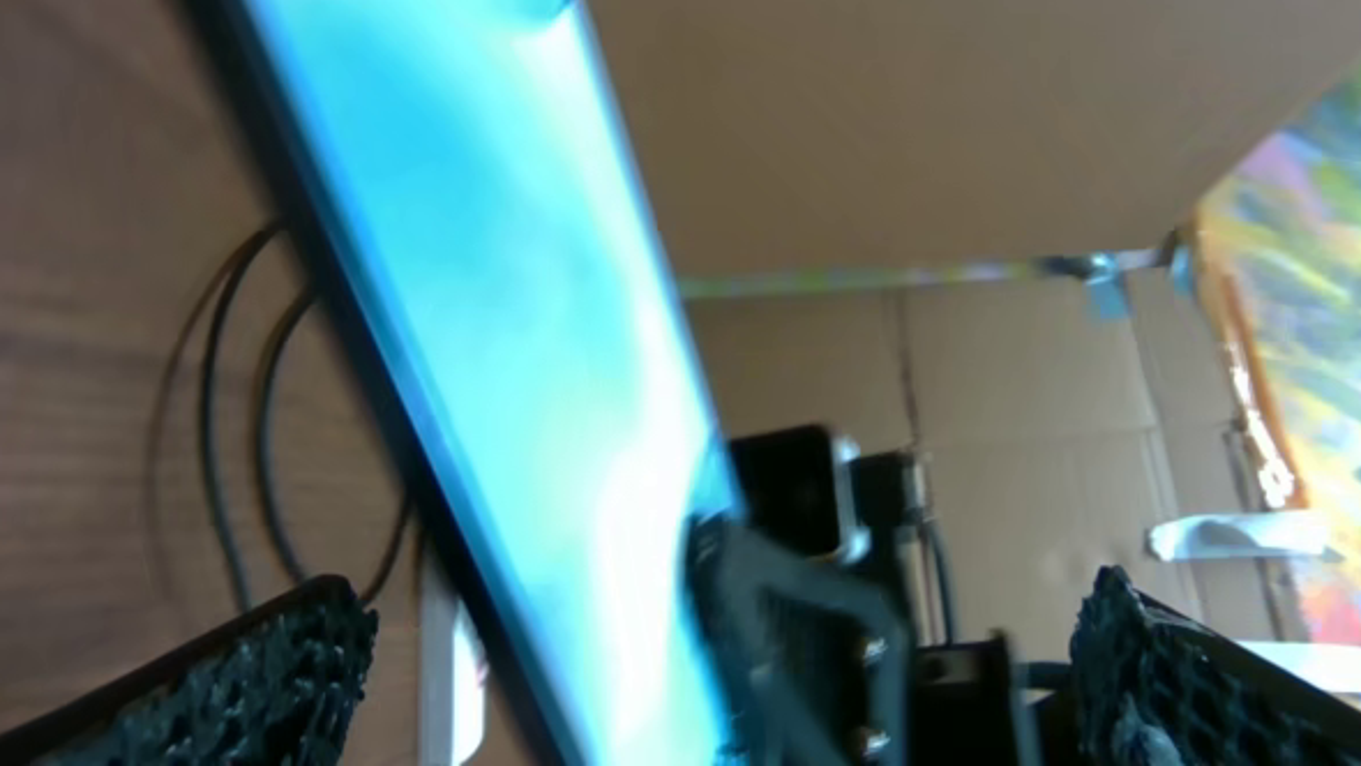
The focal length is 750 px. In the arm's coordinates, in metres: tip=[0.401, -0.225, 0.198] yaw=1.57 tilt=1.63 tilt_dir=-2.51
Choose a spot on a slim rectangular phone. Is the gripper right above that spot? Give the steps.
Slim rectangular phone: at (400, 47)
Going straight down, the gripper lands at: (588, 629)
Gap right in the image ≈ -0.067 m
Gap up in the image ≈ -0.024 m (measured in the arm's xy plane; from this camera angle, the point appears above the landing spot)
Image right, in the arm's axes = (cos(yaw), sin(yaw)) = (cos(1.57), sin(1.57)) = (0.001, 1.000)
Image up, in the arm's axes = (-sin(yaw), cos(yaw)) = (-1.000, 0.001)
Move = gap right · image right + gap up · image up = -0.067 · (0.001, 1.000) + (-0.024) · (-1.000, 0.001) = (0.024, -0.067) m
New position = tip + move = (0.401, -0.225) + (0.024, -0.067) = (0.425, -0.292) m
Length of the move = √(0.024² + (-0.067)²) = 0.071 m
Lined up (within 0.02 m)? 0.071 ≥ 0.02, so no
